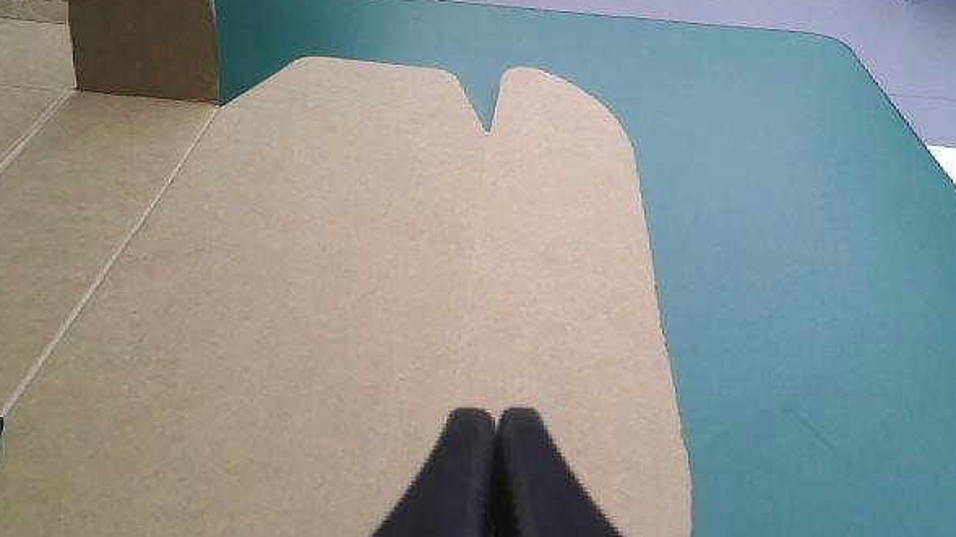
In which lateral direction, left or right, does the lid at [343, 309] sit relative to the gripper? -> Left, as far as I can tell.
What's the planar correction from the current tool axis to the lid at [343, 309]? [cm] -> It's 7.1 centimeters to the left and 8.8 centimeters down in the gripper's frame.
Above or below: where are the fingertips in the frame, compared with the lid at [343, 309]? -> The fingertips appear below the lid at [343, 309] in the frame.
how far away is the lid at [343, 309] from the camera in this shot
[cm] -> Estimated at 38.7 centimeters.
